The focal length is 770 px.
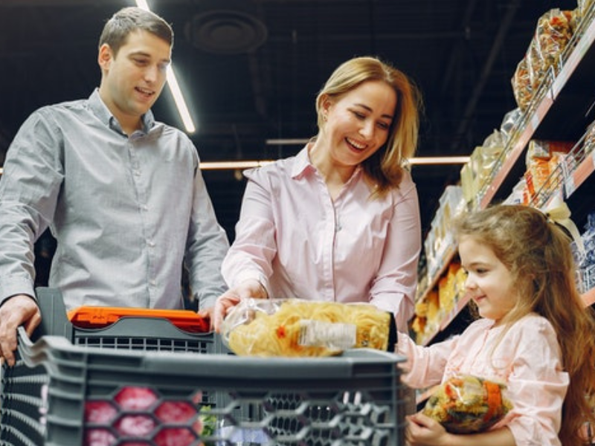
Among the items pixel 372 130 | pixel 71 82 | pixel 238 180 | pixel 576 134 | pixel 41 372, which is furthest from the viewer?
pixel 238 180

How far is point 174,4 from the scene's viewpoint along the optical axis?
8.44 m

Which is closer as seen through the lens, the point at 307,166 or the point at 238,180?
the point at 307,166

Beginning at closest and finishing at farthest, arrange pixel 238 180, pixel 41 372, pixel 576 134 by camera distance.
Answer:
pixel 41 372, pixel 576 134, pixel 238 180

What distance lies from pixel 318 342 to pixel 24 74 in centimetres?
965

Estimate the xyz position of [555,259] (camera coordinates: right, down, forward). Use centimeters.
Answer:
(66, 9, 196)

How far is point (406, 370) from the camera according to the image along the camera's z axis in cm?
90

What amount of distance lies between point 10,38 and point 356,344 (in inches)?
353

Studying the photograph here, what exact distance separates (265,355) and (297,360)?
13.6 inches

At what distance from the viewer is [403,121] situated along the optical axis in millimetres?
2014

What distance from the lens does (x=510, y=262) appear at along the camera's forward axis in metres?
1.92

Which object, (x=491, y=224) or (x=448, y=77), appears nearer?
(x=491, y=224)

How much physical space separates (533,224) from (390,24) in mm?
7396

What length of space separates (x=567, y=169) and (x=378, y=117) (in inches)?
44.0

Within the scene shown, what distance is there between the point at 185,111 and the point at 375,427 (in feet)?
24.0

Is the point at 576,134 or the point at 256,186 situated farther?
the point at 576,134

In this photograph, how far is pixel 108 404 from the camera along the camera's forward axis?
0.77m

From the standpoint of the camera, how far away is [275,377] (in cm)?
80

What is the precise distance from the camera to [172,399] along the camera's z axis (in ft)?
2.50

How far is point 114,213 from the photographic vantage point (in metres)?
1.87

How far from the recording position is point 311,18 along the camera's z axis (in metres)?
8.80

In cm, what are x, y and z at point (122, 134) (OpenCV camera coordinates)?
(-46, -23, 201)

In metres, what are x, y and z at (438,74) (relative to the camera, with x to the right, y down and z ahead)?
(1.90, -2.00, 10.31)
